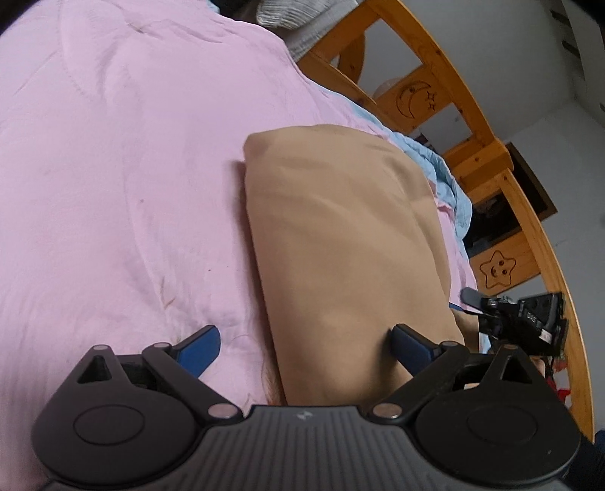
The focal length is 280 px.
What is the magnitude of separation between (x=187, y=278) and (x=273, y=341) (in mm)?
56

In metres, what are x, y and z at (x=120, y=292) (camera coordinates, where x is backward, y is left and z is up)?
(-0.101, 0.081, -0.013)

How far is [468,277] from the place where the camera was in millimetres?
508

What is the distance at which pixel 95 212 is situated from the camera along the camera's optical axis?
102mm

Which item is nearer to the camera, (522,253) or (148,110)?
(148,110)

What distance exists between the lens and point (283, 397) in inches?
5.56

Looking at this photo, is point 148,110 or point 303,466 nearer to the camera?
point 303,466

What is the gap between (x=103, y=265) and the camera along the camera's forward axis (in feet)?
0.323

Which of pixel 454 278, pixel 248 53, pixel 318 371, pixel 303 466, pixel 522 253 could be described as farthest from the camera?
pixel 522 253

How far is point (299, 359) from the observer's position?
0.133m

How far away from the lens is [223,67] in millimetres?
228

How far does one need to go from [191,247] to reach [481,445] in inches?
5.70

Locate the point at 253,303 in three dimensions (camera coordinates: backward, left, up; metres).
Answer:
(-0.151, 0.031, -0.022)

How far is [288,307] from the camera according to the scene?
0.464 ft

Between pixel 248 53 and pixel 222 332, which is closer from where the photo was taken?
pixel 222 332

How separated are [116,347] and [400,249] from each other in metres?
0.165

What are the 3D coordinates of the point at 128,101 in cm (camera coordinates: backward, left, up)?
(-13.4, 11.9, 10.7)

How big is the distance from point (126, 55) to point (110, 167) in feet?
0.413

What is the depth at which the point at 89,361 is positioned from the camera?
2.72 inches

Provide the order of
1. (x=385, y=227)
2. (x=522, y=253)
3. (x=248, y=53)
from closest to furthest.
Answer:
1. (x=385, y=227)
2. (x=248, y=53)
3. (x=522, y=253)

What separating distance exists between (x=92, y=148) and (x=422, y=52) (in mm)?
576

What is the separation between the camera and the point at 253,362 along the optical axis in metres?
0.137
